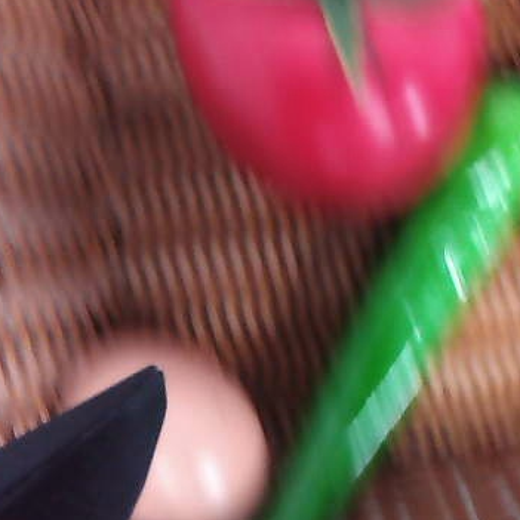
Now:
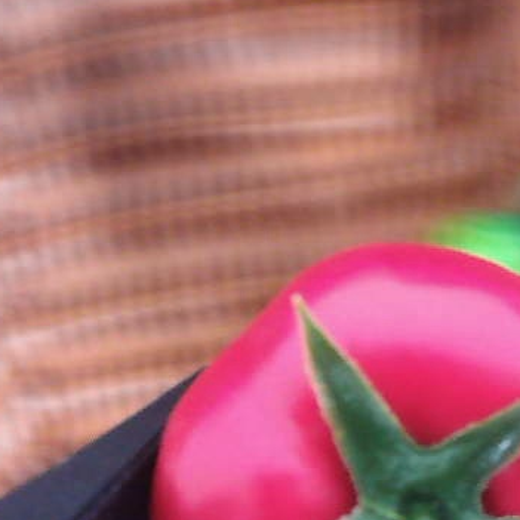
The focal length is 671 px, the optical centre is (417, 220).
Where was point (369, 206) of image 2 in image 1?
hidden
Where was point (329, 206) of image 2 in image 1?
hidden
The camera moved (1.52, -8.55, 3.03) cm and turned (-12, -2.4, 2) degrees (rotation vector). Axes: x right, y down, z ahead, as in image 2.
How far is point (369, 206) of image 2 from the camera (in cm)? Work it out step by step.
In image 1: hidden, so can't triangulate
Depth by eye: about 18.3 cm
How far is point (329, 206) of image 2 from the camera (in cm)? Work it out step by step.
In image 1: hidden, so can't triangulate
Depth by eye: about 18.3 cm
